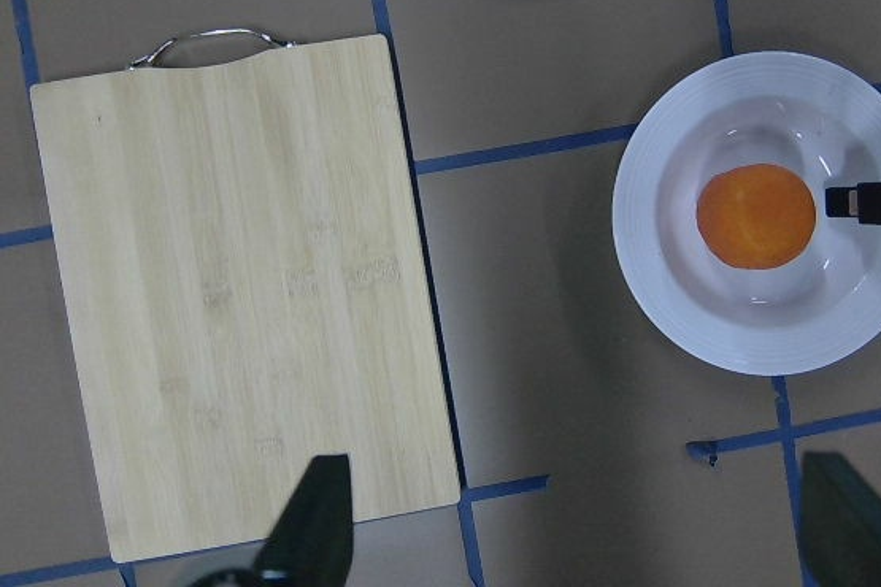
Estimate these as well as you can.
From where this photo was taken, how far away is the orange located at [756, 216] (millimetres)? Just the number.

464

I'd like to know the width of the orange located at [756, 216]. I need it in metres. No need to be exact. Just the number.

0.08

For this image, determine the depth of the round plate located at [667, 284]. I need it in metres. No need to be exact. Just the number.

0.51

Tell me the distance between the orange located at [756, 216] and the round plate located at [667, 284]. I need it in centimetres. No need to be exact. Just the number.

8

